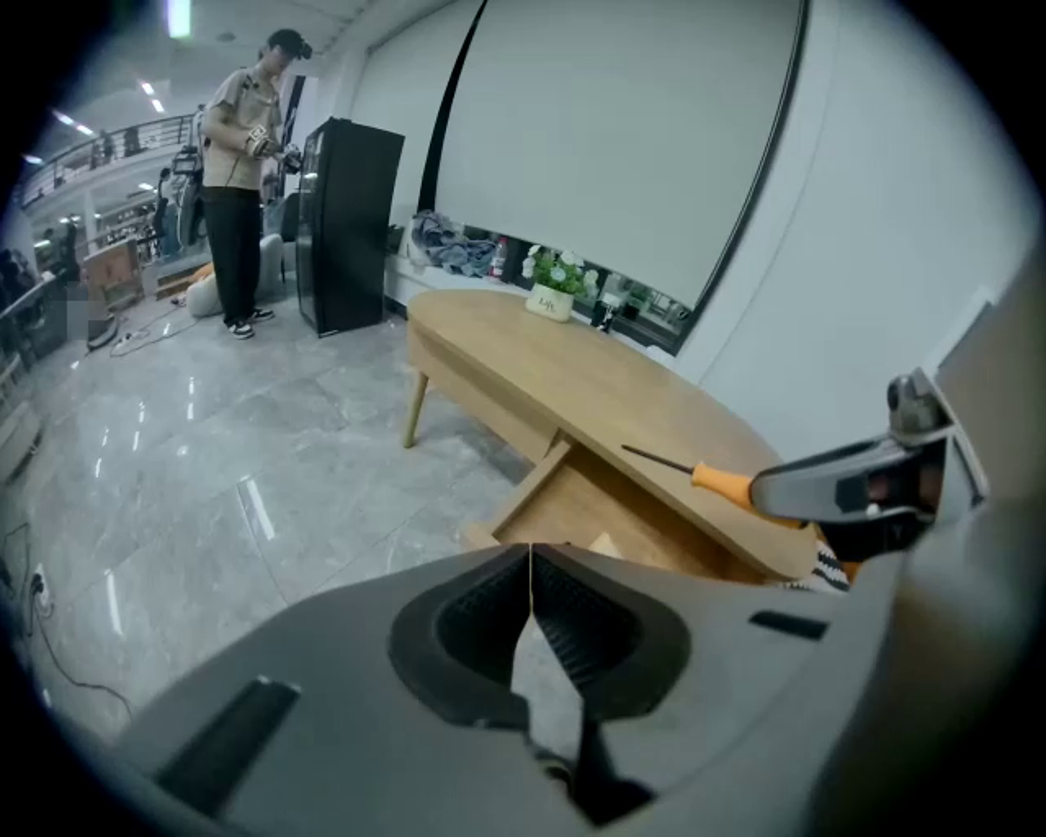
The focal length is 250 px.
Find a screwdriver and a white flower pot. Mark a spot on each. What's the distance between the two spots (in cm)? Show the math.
Screwdriver: at (731, 486), depth: about 14.8 cm
White flower pot: at (549, 303), depth: about 60.9 cm
Difference in the image plane: about 36.5 cm
Depth difference = 60.9 - 14.8 = 46.1 cm
Distance = sqrt(difference in the image plane^2 + depth difference^2) = sqrt(36.5^2 + 46.1^2) = 58.8 cm
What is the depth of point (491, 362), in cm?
36.0
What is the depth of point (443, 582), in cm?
6.9
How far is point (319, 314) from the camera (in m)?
0.991
